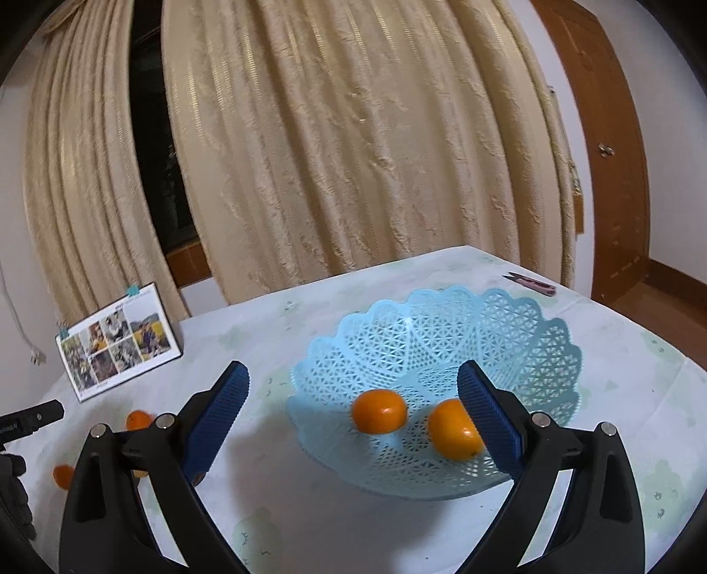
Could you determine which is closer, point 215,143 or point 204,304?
point 215,143

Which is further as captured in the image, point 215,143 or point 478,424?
point 215,143

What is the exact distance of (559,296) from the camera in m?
0.28

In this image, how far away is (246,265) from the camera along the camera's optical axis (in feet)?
2.38

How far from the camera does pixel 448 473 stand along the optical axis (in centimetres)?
13.0

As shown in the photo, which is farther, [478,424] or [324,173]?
[324,173]

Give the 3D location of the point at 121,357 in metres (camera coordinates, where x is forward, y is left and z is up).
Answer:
(0.358, 0.424, -0.127)

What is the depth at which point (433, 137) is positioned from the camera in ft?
2.19

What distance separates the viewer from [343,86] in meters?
0.57

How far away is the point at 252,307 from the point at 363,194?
0.43 metres

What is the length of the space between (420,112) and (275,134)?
1.367 ft

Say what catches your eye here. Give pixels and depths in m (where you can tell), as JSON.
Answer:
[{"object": "wooden door", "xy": [619, 186]}, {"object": "light blue lattice basket", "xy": [508, 327], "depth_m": 0.215}]

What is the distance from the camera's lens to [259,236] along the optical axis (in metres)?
0.68

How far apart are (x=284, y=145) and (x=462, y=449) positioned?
0.76 metres

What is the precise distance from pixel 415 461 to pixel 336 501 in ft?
0.20

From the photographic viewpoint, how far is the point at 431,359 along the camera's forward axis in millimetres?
252

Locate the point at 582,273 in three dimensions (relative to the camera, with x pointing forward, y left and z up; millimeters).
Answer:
(997, -1167, 82)

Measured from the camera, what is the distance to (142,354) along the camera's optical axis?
1.237 feet
